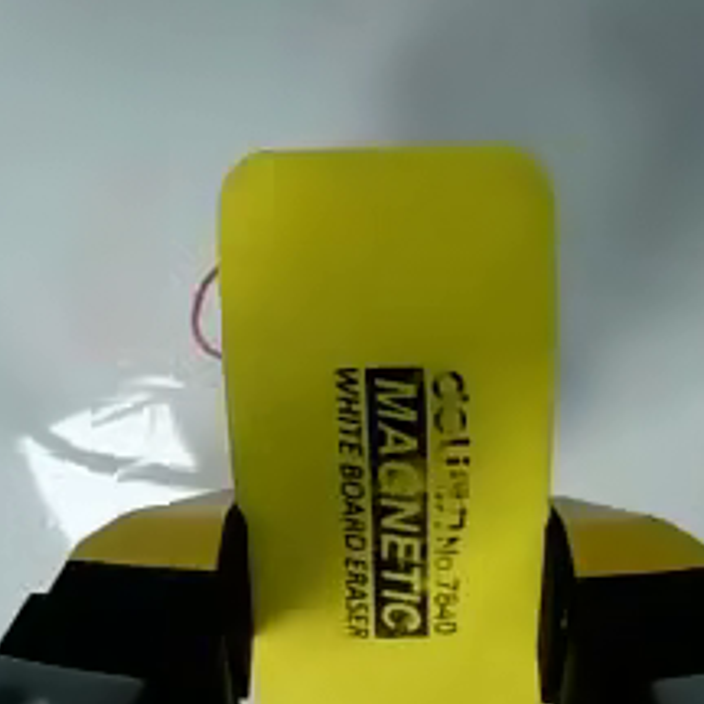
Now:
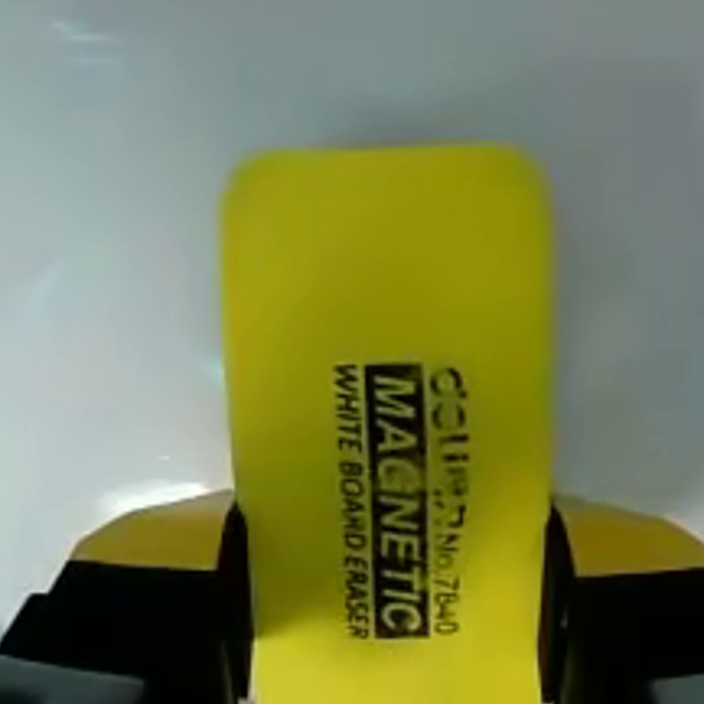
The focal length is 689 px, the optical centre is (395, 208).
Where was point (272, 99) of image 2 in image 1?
[93, 8]
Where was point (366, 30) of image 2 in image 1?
out of view
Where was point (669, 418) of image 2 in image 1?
hidden
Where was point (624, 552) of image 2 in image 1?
on the gripper
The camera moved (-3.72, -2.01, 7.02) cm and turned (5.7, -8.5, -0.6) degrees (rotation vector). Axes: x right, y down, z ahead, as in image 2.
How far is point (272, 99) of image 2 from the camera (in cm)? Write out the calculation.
Match in image 1: (93, 8)
Lens distortion: too large to triangulate
Estimated depth ~ 13.3 cm
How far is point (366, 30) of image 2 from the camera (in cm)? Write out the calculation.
Match in image 1: out of view, so can't triangulate
Estimated depth ~ 13.3 cm
